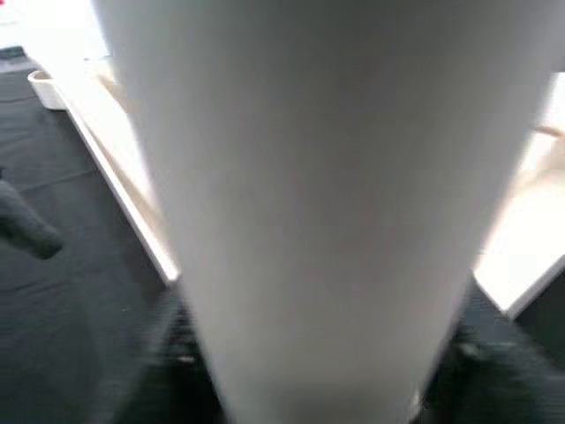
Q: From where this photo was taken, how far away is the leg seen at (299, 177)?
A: About 0.05 metres
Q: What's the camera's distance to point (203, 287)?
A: About 0.06 metres
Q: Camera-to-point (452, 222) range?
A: About 0.05 metres
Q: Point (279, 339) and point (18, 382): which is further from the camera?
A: Point (18, 382)
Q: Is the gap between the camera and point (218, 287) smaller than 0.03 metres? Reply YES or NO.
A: NO
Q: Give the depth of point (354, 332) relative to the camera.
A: About 0.06 metres
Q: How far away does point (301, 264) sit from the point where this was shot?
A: About 0.05 metres
